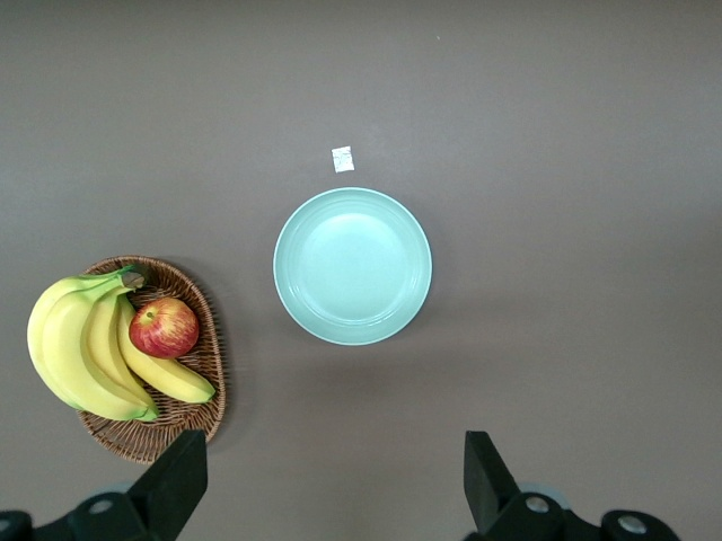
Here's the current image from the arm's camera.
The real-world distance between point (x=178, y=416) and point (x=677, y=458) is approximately 67.9 centimeters.
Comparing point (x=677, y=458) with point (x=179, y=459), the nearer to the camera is point (x=179, y=459).
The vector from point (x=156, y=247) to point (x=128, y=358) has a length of 14.6 centimeters.
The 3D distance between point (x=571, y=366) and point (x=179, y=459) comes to 55.8 centimeters.
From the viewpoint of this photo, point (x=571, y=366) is 57.5 centimeters away.
